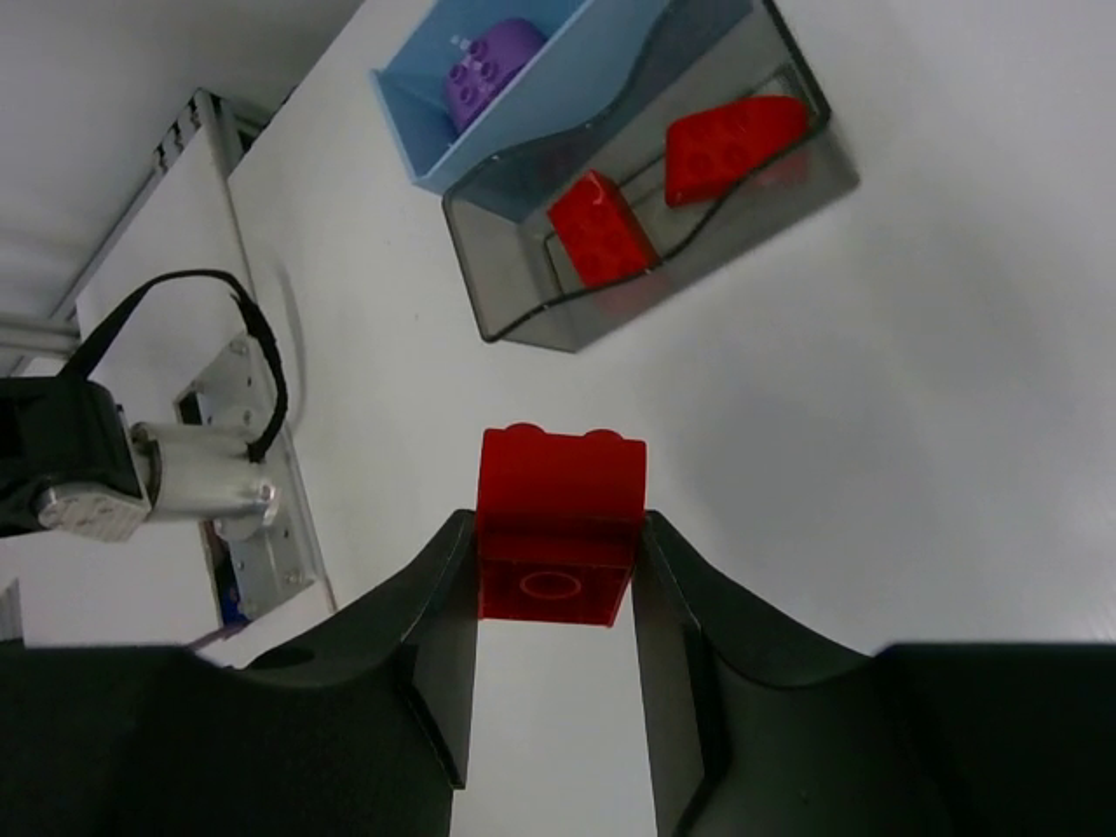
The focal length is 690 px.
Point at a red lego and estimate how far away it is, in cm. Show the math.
Pixel: (560, 497)
Endpoints: (476, 519), (641, 530)
Span in pixels = sqrt((641 - 476)^2 + (530 - 519)^2) = 165 px
Real span: about 3.2 cm
Depth = focal length * real span / span in pixels = 690 * 3.2 / 165 = 13.4 cm
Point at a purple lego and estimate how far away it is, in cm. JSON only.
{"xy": [494, 60], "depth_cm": 33.2}
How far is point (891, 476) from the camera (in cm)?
26.1
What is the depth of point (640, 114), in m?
0.32
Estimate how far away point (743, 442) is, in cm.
29.6
